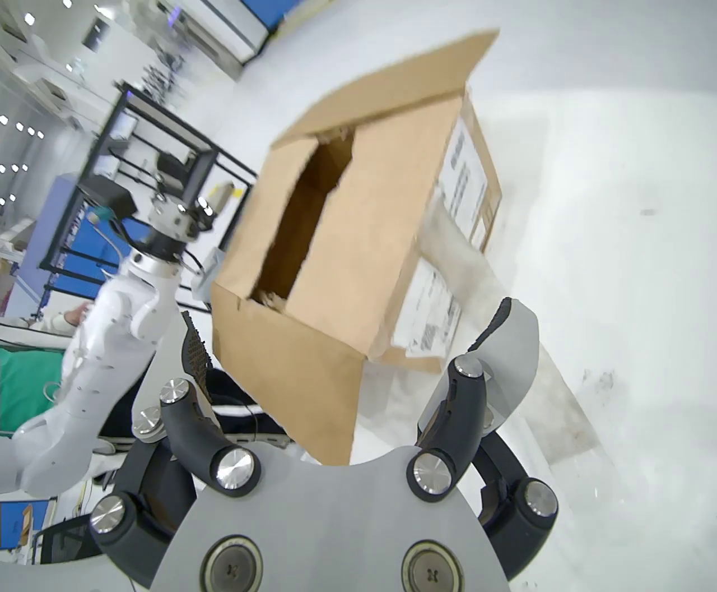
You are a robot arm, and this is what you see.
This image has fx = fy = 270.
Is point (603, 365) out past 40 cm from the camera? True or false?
false
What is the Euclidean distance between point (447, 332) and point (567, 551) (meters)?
0.215 m
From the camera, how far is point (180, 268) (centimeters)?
Roughly 41.8 cm from the viewpoint.
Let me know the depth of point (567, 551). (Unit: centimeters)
Maybe 19.9 cm.
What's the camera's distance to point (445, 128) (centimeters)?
The depth is 21.5 cm.
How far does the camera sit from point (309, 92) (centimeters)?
It's 229.1 cm away.
